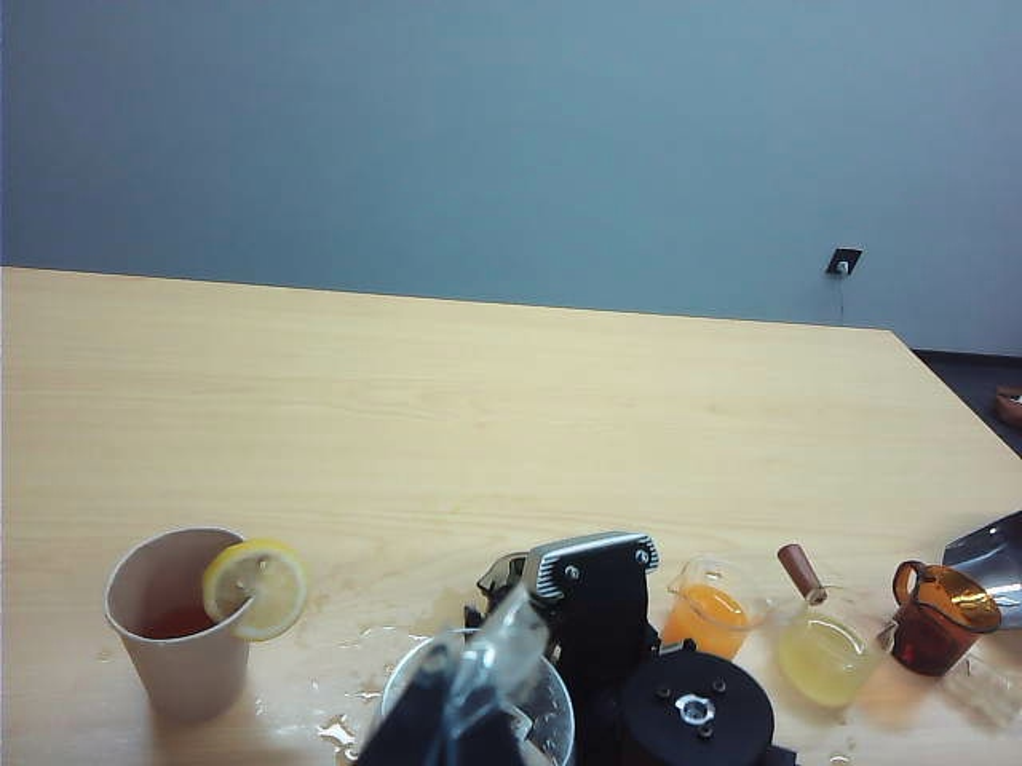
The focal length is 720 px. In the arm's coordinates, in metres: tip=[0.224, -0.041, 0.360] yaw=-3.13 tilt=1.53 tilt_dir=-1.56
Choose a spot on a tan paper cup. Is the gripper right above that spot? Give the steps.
Tan paper cup: at (194, 671)
Where the gripper would land: below the image
Error right in the image ≈ -0.131 m
Error up in the image ≈ 0.180 m
Image right, in the arm's axes = (cos(yaw), sin(yaw)) = (cos(-3.13), sin(-3.13)) = (-1.000, -0.012)
Image up, in the arm's axes = (-sin(yaw), cos(yaw)) = (0.012, -1.000)
Move = error right * image right + error up * image up = -0.131 * (-1.000, -0.012) + 0.180 * (0.012, -1.000) = (0.133, -0.178) m
Goal = tip + move = (0.224, -0.041) + (0.133, -0.178) = (0.357, -0.219) m
Length of the move = sqrt(0.133^2 + (-0.178)^2) = 0.222 m
Lined up (within 0.02 m)? 0.222 >= 0.02, so no
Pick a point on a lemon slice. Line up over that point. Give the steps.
Lemon slice: at (261, 570)
Where the gripper would land: below the image
Error right in the image ≈ -0.105 m
Error up in the image ≈ 0.211 m
Image right, in the arm's axes = (cos(yaw), sin(yaw)) = (cos(-3.13), sin(-3.13)) = (-1.000, -0.012)
Image up, in the arm's axes = (-sin(yaw), cos(yaw)) = (0.012, -1.000)
Move = error right * image right + error up * image up = -0.105 * (-1.000, -0.012) + 0.211 * (0.012, -1.000) = (0.108, -0.210) m
Goal = tip + move = (0.224, -0.041) + (0.108, -0.210) = (0.332, -0.251) m
Length of the move = sqrt(0.108^2 + (-0.210)^2) = 0.236 m
Lined up before moving (within 0.02 m)? 0.236 >= 0.02, so no
